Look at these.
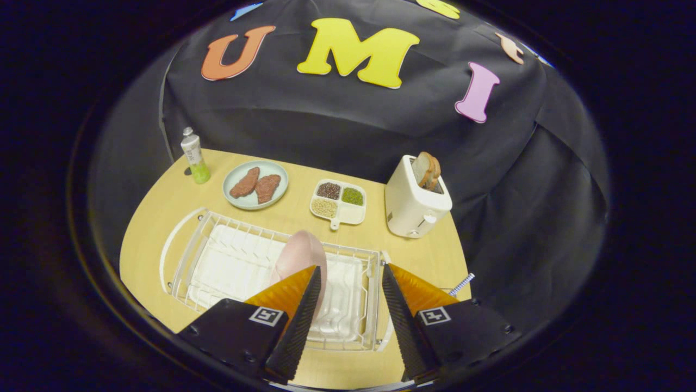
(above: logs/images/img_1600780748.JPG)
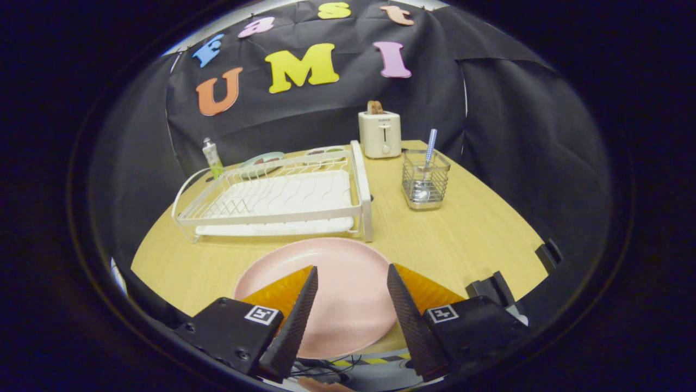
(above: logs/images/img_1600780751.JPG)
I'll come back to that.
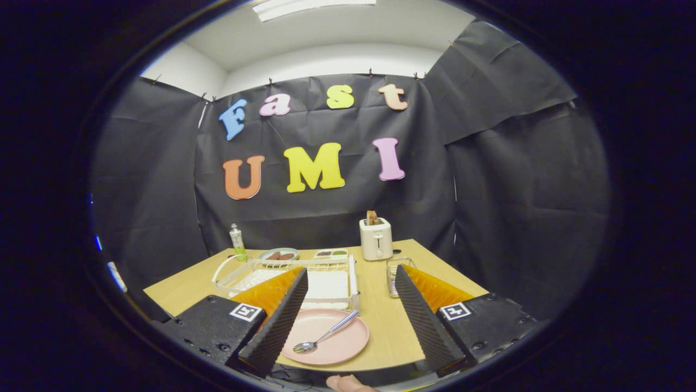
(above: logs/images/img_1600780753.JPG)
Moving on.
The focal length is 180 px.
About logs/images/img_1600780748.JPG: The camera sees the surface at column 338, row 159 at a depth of 66.2 centimeters.
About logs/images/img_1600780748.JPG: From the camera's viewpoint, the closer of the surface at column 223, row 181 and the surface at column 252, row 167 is the surface at column 223, row 181.
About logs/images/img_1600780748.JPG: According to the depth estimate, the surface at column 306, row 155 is 65.0 centimeters from the camera.
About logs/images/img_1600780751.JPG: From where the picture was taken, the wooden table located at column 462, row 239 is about 23.8 centimeters away.
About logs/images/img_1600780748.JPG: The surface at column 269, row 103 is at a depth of 46.1 centimeters.
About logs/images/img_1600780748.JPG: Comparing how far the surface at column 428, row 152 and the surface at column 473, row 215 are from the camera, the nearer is the surface at column 428, row 152.
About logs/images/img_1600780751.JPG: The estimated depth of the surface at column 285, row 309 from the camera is 7.5 centimeters.
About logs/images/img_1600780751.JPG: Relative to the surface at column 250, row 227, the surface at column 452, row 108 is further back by 42.9 centimeters.
